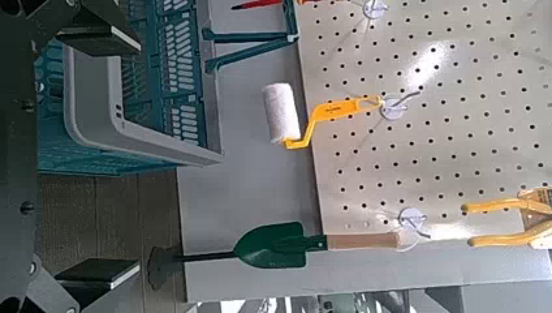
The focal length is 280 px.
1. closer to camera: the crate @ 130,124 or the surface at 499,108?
The crate @ 130,124.
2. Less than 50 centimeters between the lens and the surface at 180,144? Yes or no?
Yes.
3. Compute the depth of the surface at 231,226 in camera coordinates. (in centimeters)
50.8 centimeters.
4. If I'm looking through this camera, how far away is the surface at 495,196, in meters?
0.419 meters.
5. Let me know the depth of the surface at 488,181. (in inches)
16.6 inches.
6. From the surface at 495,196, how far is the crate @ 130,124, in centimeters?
49.1 centimeters.
